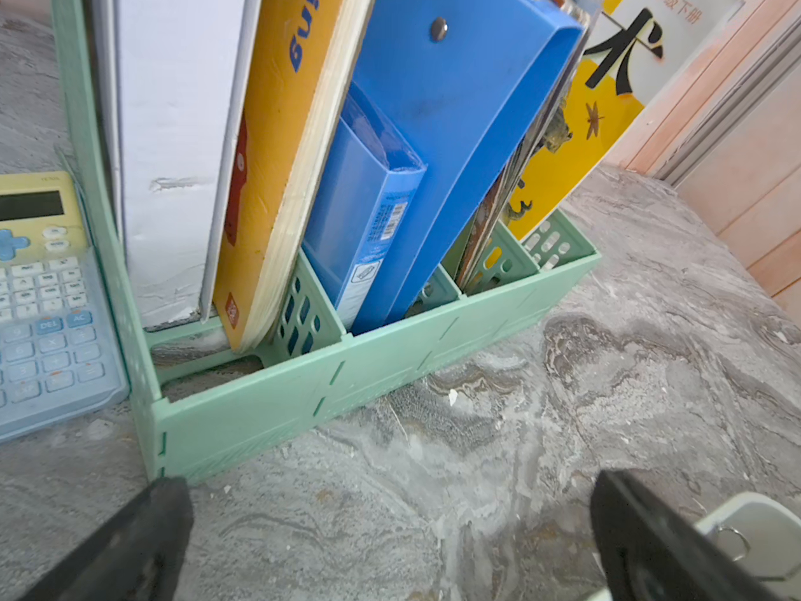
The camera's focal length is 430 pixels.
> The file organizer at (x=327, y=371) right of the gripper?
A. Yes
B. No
B
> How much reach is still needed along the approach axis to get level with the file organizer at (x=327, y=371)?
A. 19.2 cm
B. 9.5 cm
B
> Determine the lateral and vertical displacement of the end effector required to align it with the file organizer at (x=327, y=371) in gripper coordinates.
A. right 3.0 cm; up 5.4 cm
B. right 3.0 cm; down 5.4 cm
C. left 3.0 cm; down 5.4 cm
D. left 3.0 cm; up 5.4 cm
C
